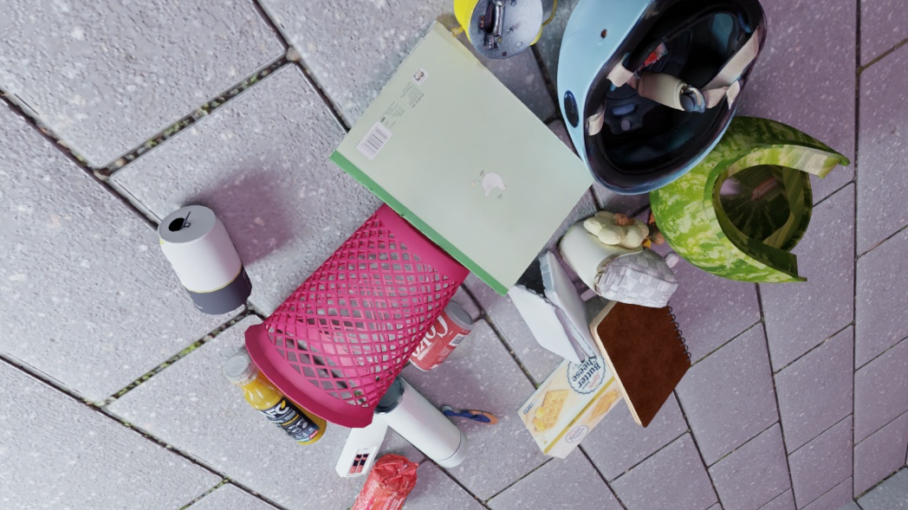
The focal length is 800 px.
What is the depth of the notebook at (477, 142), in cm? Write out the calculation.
Edge pixels: (380, 90), (556, 231)
Real size across the line of sight ≈ 24.7 cm
Size in the image = √((556 − 380)² + (231 − 90)²) = 226 px
Distance = focal length × real size ÷ size in the image = 800 × 24.7 ÷ 226 = 87.4 cm
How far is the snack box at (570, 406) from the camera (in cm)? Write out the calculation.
Edge pixels: (606, 364), (535, 441)
Real size across the line of sight ≈ 17.8 cm
Size in the image = √((606 − 535)² + (441 − 364)²) = 105 px
Distance = focal length × real size ÷ size in the image = 800 × 17.8 ÷ 105 = 135.6 cm
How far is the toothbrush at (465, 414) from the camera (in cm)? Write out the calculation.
Edge pixels: (440, 409), (497, 419)
Real size across the line of sight ≈ 9.8 cm
Size in the image = √((497 − 440)² + (419 − 409)²) = 58 px
Distance = focal length × real size ÷ size in the image = 800 × 9.8 ÷ 58 = 135.2 cm
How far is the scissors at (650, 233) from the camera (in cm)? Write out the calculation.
Edge pixels: (652, 211), (647, 248)
Real size across the line of sight ≈ 5.7 cm
Size in the image = √((652 − 647)² + (248 − 211)²) = 37 px
Distance = focal length × real size ÷ size in the image = 800 × 5.7 ÷ 37 = 123.2 cm
